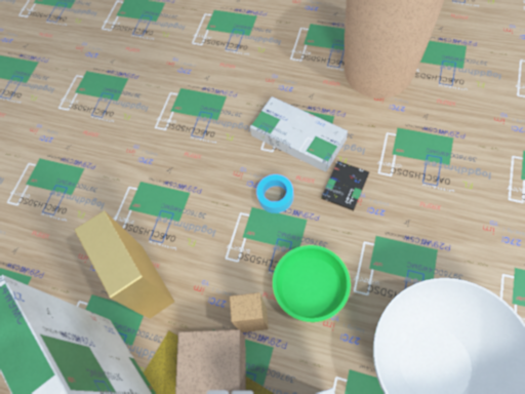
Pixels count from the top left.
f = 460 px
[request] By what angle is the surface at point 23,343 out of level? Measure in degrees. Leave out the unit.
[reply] 0
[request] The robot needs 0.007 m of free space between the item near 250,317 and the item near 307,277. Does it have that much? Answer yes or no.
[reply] Yes.
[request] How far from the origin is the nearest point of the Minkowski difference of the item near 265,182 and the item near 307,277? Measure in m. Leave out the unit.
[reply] 0.063
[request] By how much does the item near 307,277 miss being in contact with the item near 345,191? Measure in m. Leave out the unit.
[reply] 0.071
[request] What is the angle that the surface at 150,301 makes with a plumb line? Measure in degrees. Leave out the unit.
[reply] 0
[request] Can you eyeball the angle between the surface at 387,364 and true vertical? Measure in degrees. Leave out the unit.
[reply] 37
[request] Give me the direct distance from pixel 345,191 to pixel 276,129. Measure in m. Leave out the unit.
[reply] 0.128
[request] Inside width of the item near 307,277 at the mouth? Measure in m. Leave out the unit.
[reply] 0.084
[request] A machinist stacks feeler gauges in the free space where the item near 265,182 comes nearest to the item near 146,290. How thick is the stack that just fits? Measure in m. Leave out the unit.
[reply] 0.160
